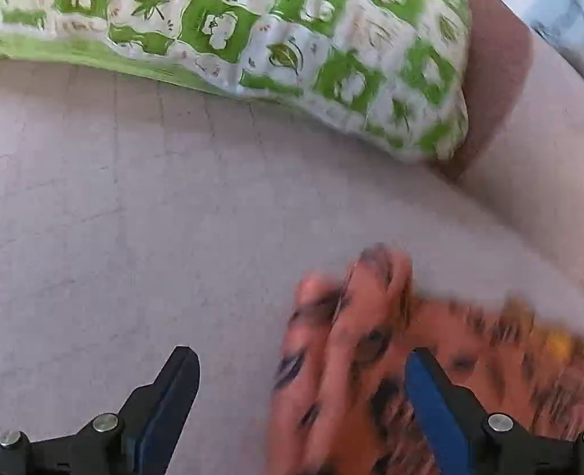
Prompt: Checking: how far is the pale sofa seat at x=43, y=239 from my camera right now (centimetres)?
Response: 15.9

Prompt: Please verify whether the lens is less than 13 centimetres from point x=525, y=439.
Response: yes

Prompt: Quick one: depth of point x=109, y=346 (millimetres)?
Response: 146

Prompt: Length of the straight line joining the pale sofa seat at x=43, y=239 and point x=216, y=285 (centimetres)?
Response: 10.3

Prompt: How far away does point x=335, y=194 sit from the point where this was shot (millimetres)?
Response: 266

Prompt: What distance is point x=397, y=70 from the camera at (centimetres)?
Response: 22.1

